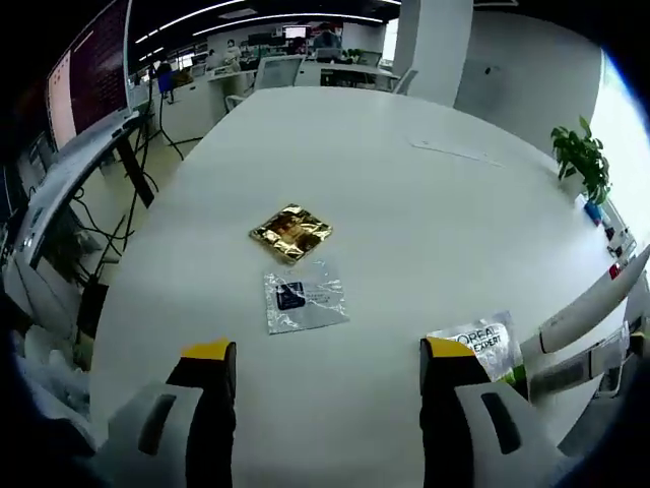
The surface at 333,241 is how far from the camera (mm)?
213 mm
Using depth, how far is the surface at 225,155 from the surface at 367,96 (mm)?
611 mm
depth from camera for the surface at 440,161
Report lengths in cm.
35.0 cm
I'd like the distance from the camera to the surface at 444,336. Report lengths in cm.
15.2 cm
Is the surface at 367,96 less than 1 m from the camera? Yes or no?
Yes
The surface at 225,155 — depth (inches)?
12.7 in
